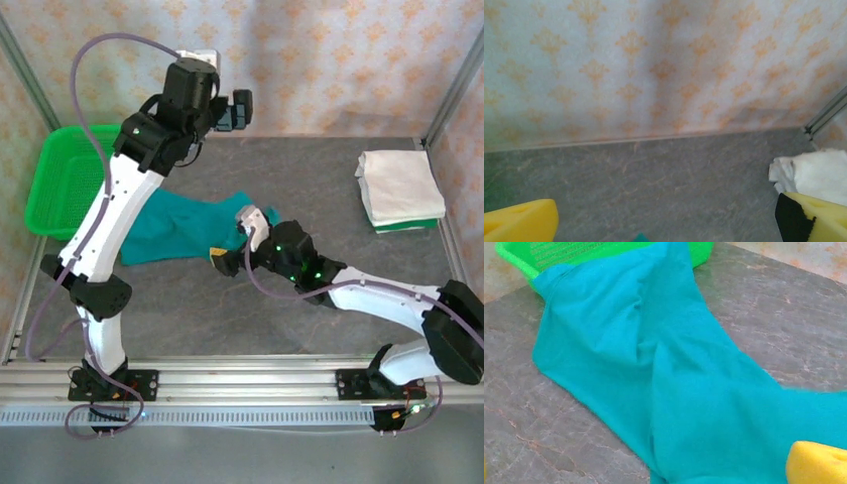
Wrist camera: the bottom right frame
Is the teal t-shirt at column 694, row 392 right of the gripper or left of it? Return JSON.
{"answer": "right"}
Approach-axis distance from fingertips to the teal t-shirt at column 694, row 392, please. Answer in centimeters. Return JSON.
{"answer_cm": 18.4}
